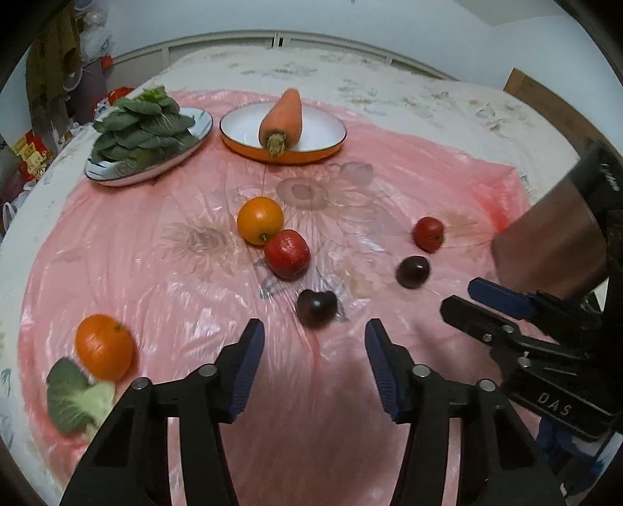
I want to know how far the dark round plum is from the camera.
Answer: 15.1 centimetres or so.
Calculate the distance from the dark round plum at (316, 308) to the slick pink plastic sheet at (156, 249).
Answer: That's roughly 13.4 centimetres.
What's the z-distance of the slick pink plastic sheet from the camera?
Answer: I'd estimate 16.1 centimetres.
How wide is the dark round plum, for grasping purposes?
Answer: I'd estimate 2.8 centimetres.
